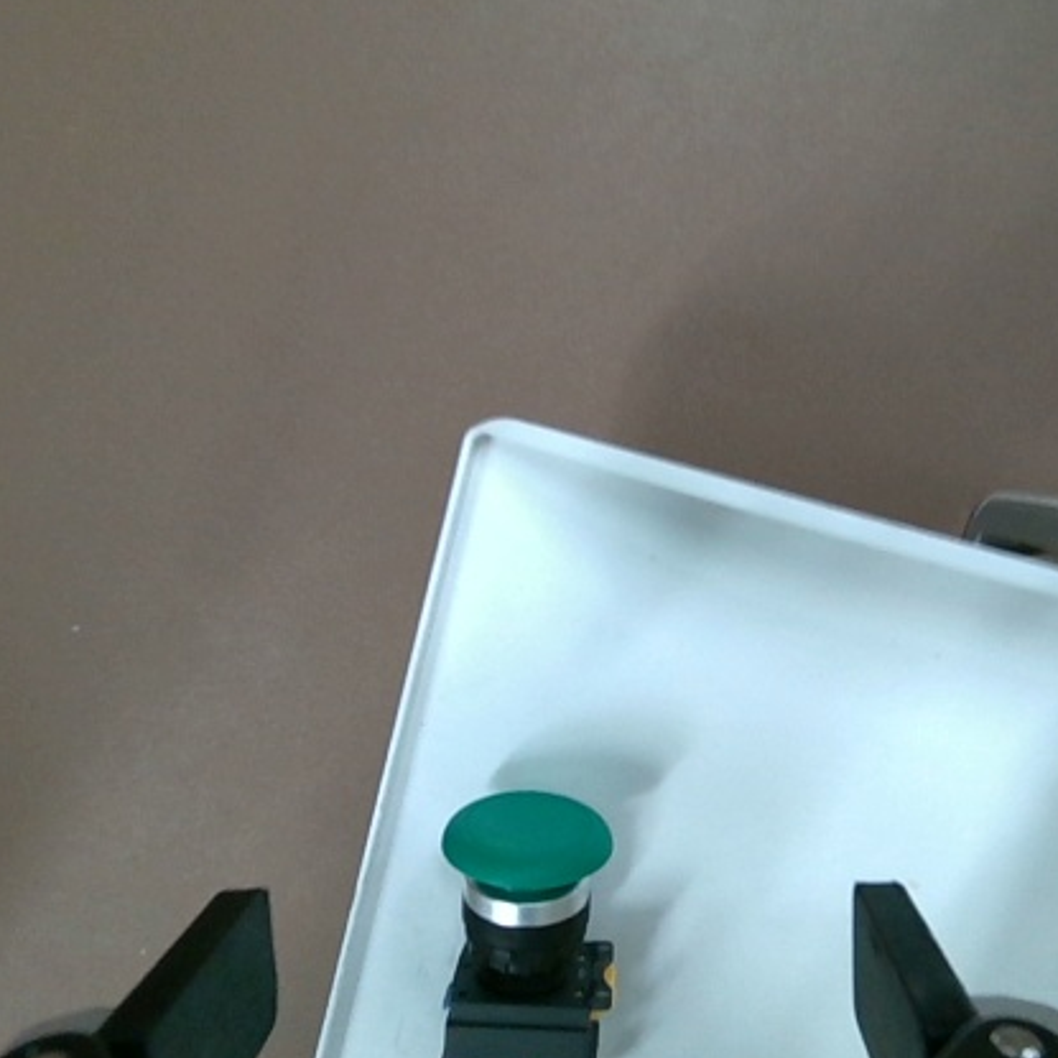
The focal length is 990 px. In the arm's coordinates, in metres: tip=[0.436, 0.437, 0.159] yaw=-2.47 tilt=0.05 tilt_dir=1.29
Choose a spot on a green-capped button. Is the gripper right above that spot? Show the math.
Green-capped button: pixel (523, 845)
Where the gripper would land: (592, 751)
Offset right in the picture ≈ -0.014 m
Offset up in the picture ≈ -0.012 m
Picture right, in the arm's axes = (cos(yaw), sin(yaw)) = (cos(-2.47), sin(-2.47)) = (-0.783, -0.622)
Picture up, in the arm's axes = (-sin(yaw), cos(yaw)) = (0.622, -0.783)
Move = offset right · picture right + offset up · picture up = -0.014 · (-0.783, -0.622) + (-0.012) · (0.622, -0.783) = (0.003, 0.018) m
Goal = tip + move = (0.436, 0.437) + (0.003, 0.018) = (0.439, 0.455) m
Length of the move = √(0.003² + 0.018²) = 0.018 m
Lined up (within 0.02 m)? 0.018 < 0.02, so yes
